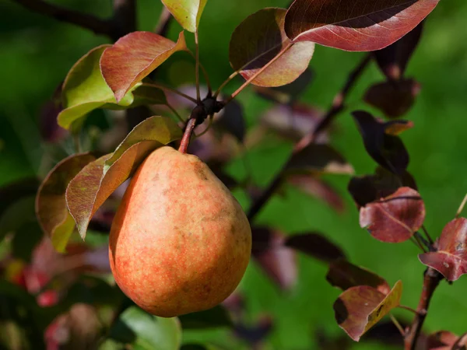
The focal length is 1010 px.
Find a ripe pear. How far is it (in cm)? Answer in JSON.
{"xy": [177, 237], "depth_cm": 48.4}
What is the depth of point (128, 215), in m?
0.504
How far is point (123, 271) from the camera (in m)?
0.500
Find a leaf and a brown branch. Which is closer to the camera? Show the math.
Leaf: pixel (116, 168), depth ≈ 50.0 cm
Brown branch: pixel (313, 134), depth ≈ 74.7 cm
Depths: 50.0 < 74.7
Answer: leaf
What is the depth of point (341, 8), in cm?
52.4
